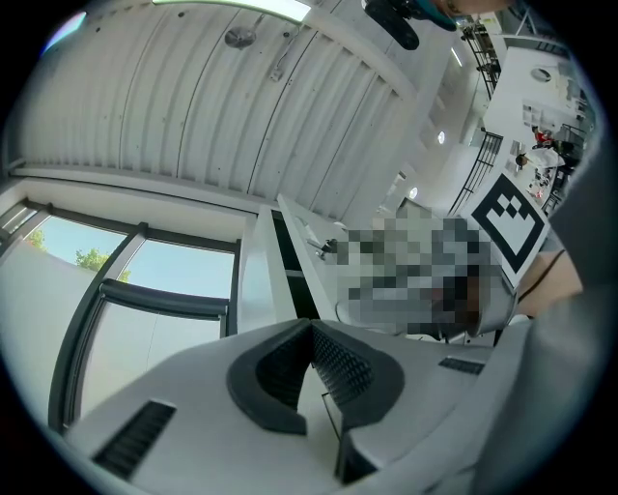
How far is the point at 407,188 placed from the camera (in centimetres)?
462.1

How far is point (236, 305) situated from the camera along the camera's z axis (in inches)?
31.50

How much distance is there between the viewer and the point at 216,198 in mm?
1108

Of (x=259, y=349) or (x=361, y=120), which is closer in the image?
(x=259, y=349)

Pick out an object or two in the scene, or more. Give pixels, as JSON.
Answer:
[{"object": "lockers", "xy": [259, 280]}]

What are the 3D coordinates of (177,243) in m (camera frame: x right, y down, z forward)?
(-1.111, -0.014, 1.010)

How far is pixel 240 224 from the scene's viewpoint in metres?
1.214

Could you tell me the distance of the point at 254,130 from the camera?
3.391 feet

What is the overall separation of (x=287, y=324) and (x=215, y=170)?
152.1 cm

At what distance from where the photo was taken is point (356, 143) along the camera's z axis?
52.90 inches

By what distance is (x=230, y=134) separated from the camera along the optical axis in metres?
0.994

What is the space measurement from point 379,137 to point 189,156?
1954mm

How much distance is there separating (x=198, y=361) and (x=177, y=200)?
1.425 meters

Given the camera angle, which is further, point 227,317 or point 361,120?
point 361,120

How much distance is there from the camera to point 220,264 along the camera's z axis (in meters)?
1.097

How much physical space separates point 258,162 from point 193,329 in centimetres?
137.3

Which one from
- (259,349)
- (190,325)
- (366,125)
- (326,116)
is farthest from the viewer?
(366,125)

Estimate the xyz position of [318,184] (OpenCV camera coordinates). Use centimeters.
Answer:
(12.4, -66.7, 152.9)
